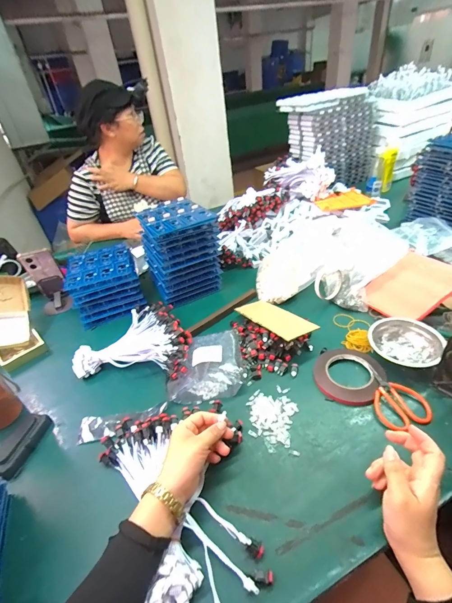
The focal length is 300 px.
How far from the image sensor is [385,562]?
17.67 inches

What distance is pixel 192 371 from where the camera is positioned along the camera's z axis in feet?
1.96

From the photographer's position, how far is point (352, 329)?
66.7 centimetres

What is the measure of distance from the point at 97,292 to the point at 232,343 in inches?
15.22

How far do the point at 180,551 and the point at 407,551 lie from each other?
0.849ft

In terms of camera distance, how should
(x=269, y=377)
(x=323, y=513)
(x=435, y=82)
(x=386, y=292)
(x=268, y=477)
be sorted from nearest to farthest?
(x=323, y=513) → (x=268, y=477) → (x=269, y=377) → (x=386, y=292) → (x=435, y=82)

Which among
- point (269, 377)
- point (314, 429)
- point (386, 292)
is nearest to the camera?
point (314, 429)

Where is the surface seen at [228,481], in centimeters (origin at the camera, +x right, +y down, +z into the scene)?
(0.4, 27.0, 44.9)

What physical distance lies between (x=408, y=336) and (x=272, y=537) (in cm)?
45.9

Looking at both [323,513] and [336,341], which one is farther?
[336,341]

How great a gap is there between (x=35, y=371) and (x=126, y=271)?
316 mm

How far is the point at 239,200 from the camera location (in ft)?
3.98

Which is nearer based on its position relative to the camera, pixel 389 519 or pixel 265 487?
pixel 389 519

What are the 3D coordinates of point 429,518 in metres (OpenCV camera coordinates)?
(0.226, 0.241, 0.332)

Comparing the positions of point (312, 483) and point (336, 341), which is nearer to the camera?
point (312, 483)

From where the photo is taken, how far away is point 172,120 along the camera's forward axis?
8.199ft

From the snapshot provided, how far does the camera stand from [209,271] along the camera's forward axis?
0.84 metres

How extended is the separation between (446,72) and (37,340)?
2101mm

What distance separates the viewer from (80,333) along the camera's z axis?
2.598ft

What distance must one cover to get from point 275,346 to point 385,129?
1.36 m

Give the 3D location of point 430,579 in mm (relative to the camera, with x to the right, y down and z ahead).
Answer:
(212, 288, 310)

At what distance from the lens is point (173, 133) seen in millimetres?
2569

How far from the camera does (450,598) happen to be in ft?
0.97
